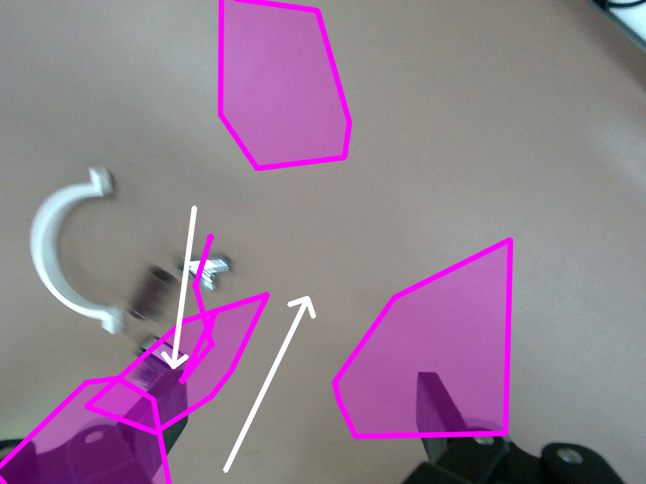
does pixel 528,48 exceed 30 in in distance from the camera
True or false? false
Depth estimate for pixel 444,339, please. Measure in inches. 19
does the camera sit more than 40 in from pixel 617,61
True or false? false
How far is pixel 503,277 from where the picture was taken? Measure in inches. 19
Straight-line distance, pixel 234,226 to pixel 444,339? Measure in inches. 12
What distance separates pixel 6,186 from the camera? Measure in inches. 19
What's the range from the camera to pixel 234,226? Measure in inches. 19
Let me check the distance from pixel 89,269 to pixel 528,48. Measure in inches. 23
